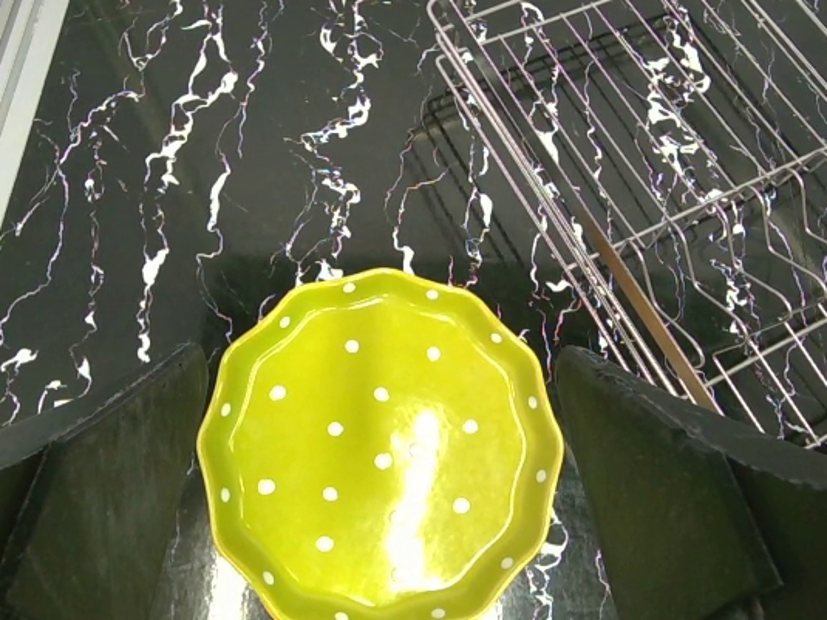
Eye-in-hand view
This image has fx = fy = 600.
For the lime-green plate at (382, 441), what's the left/right correction for the gripper, in m? Answer: 0.005 metres left.
How far does the TCP still need to travel forward to reach the level of the rack at (674, 102), in m? Answer: About 0.355 metres.
The gripper needs to line up with the rack at (674, 102); what side-to-side move does that take, in m? Answer: 0.232 metres right.
How far does the TCP still need to travel forward to reach the level of the lime-green plate at (382, 441), in m? Answer: About 0.070 metres.
